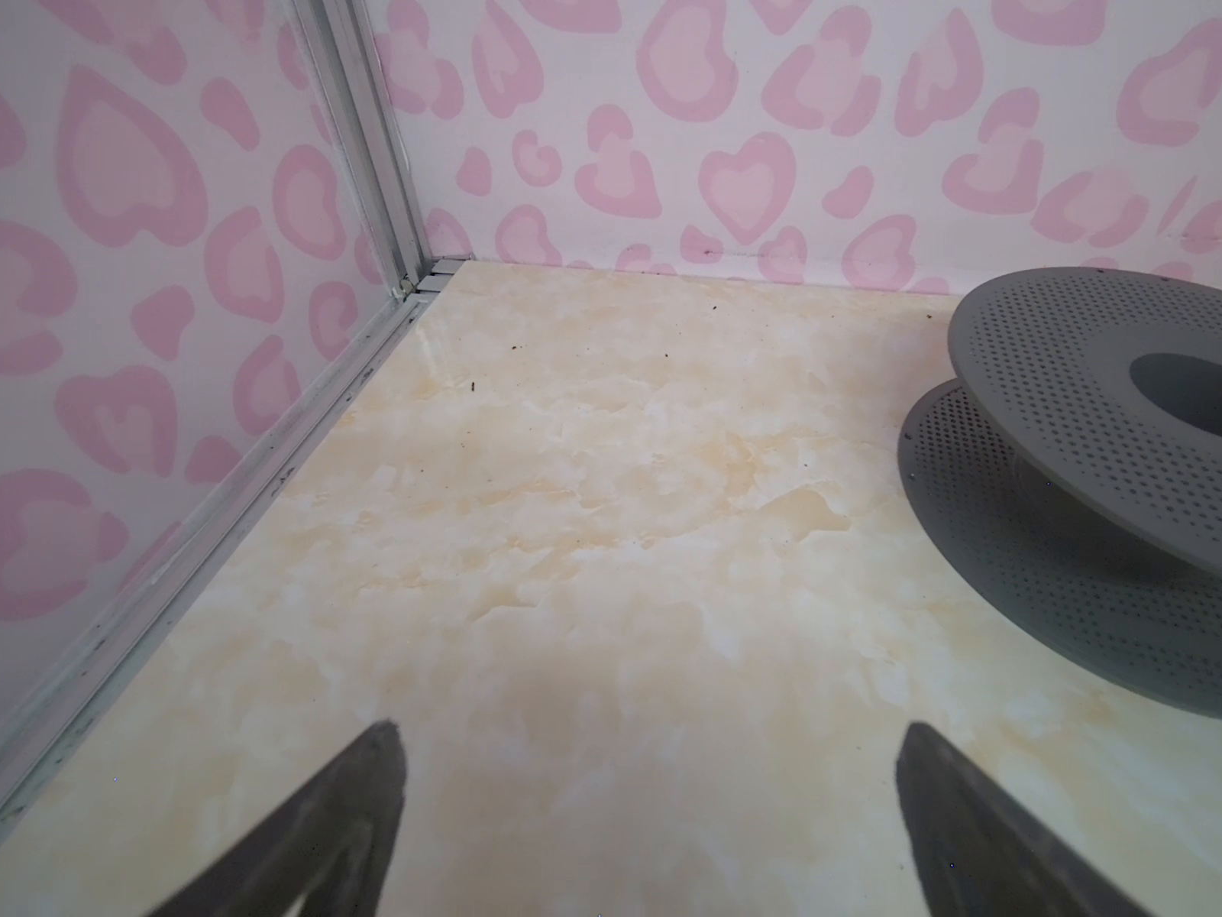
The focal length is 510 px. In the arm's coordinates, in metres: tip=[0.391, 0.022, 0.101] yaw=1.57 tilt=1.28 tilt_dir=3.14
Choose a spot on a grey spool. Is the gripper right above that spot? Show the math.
Grey spool: pixel (1221, 651)
Going straight down, the gripper lands at: (636, 872)
Error right in the image ≈ 0.234 m
Error up in the image ≈ 0.064 m
Image right, in the arm's axes = (cos(yaw), sin(yaw)) = (cos(1.57), sin(1.57)) = (0.001, 1.000)
Image up, in the arm's axes = (-sin(yaw), cos(yaw)) = (-1.000, 0.001)
Move = error right × image right + error up × image up = 0.234 × (0.001, 1.000) + 0.064 × (-1.000, 0.001) = (-0.064, 0.234) m
Target = tip + move = (0.391, 0.022) + (-0.064, 0.234) = (0.327, 0.256) m
Length of the move = √((-0.064)² + 0.234²) = 0.243 m
Lined up (within 0.02 m)? 0.243 ≥ 0.02, so no
